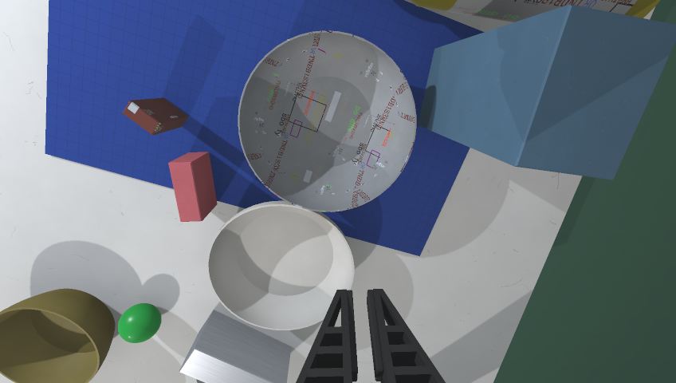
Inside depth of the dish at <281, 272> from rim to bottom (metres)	0.031
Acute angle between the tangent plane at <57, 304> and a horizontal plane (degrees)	81
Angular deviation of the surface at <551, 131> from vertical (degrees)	90
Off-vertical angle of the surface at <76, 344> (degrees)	90
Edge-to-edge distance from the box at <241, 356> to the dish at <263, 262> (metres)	0.037
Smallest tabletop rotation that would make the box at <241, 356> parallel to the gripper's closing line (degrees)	35
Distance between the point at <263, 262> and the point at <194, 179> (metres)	0.119
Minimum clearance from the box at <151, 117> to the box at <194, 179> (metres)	0.024
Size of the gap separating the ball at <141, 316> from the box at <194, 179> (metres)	0.129
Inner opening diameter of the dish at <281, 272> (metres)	0.139
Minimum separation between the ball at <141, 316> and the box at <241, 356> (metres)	0.040
